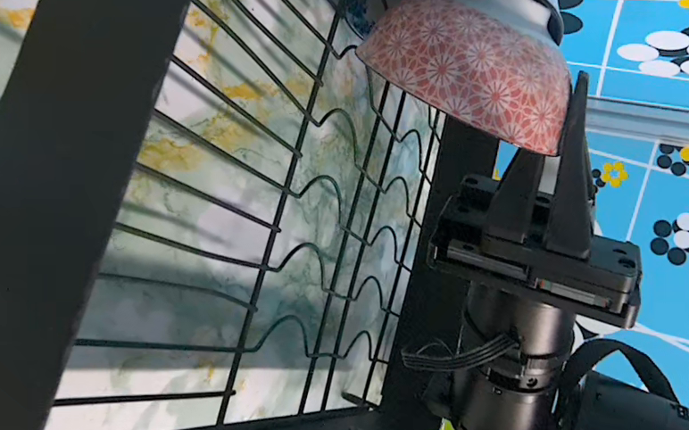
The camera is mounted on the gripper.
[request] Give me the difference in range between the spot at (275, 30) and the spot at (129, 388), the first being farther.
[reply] 1.6 inches
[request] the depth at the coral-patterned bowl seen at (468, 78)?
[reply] 10.9 inches
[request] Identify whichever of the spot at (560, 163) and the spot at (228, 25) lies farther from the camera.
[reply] the spot at (560, 163)
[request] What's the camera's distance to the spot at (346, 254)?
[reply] 17.3 inches
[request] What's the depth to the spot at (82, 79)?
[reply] 5.6 inches
